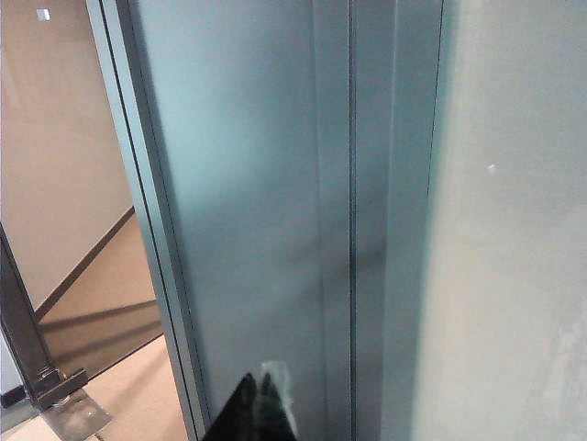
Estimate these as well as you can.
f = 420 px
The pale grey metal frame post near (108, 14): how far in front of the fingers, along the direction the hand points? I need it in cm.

~34.6 cm

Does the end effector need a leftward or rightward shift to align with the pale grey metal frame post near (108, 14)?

Left

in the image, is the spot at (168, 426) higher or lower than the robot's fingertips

Lower

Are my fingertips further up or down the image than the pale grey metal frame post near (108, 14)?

Down

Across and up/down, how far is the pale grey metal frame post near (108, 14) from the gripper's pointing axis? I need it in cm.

16.7 cm left, 4.2 cm up

